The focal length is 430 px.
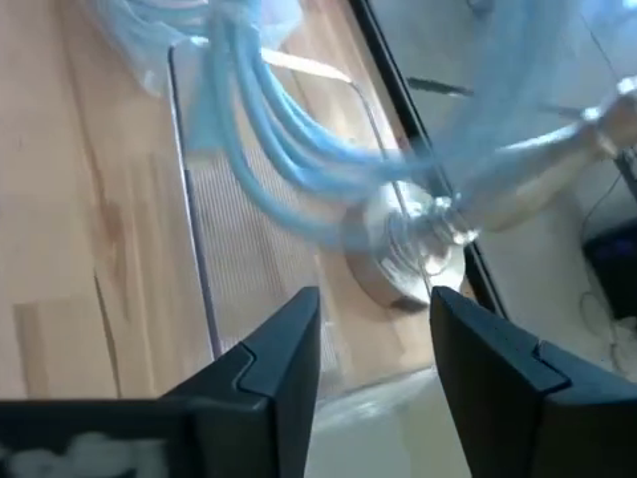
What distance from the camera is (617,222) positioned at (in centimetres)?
275.8

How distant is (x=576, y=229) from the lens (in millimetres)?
2569

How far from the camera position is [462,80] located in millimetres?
2517

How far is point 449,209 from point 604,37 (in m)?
4.73

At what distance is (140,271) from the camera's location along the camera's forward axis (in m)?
0.30

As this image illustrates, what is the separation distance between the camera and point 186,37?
322mm

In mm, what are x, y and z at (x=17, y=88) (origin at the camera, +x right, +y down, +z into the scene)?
(-209, -105, 312)

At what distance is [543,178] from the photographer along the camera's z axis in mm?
295

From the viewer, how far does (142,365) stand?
0.28 meters

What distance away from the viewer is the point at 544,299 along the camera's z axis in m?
2.13

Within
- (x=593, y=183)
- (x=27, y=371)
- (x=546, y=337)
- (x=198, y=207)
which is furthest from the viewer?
(x=593, y=183)

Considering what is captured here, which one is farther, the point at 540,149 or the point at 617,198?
the point at 617,198

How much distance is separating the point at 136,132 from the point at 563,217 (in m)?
2.75

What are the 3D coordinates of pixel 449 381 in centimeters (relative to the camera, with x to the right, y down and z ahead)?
(3.0, 3.3, 9.8)

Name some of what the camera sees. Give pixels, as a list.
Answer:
- blurred blue coil [307, 146]

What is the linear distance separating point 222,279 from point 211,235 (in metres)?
0.04

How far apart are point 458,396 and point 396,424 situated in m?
0.29

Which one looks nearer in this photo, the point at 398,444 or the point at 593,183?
the point at 398,444
